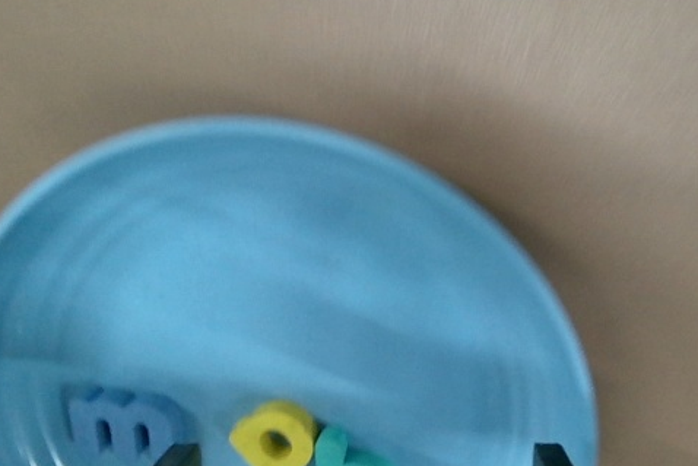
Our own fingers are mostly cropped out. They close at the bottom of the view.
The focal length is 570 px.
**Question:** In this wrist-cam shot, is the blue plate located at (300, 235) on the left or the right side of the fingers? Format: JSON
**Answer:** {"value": "left"}

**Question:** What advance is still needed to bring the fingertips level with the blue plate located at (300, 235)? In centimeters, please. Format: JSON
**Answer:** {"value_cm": 1.1}

